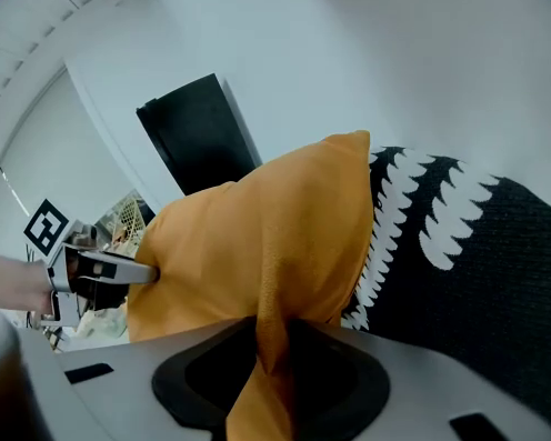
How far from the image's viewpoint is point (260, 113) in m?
0.533

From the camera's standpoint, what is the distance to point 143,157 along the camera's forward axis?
4.280ft

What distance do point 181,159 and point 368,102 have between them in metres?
0.796

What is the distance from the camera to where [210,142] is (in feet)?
2.468

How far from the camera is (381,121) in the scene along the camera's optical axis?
0.595 feet

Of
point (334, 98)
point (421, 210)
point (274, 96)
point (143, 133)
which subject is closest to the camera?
point (421, 210)

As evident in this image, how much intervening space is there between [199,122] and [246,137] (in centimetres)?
23.8

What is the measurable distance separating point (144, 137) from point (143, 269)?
1.690 m

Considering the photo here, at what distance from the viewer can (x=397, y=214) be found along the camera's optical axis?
0.167 m

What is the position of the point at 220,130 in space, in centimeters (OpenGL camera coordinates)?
(-26.3, 43.9, -74.6)

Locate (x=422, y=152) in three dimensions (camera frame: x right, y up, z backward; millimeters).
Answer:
(165, 79, -148)

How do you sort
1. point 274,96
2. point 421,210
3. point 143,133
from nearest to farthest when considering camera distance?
point 421,210, point 274,96, point 143,133

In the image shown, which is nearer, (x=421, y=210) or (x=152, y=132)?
(x=421, y=210)

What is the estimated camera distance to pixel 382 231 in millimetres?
185

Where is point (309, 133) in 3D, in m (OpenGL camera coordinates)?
(0.075, 0.194, -0.352)

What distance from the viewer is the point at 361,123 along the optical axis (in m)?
0.213

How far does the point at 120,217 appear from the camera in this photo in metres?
1.369

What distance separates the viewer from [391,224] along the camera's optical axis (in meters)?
0.174

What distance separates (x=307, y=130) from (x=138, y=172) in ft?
5.700

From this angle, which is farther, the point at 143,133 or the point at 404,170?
the point at 143,133

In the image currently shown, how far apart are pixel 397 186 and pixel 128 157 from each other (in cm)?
196.7

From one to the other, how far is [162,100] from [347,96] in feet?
2.566

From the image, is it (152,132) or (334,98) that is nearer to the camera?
(334,98)
